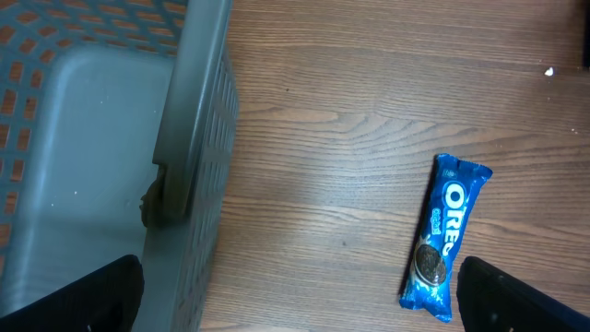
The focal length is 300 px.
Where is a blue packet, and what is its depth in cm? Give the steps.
Position in the image: (462, 178)
Endpoints: (424, 308), (465, 162)
Apparent size = sqrt((465 - 424)^2 + (308 - 162)^2) = 152 px
Actual size: about 18.8 cm
Distance from the camera = focal length * actual size / apparent size = 300 * 18.8 / 152 = 37.1 cm
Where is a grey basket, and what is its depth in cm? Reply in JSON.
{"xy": [95, 123], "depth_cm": 38.6}
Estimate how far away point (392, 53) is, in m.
0.402
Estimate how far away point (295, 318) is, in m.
0.389
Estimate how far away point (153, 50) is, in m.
0.366
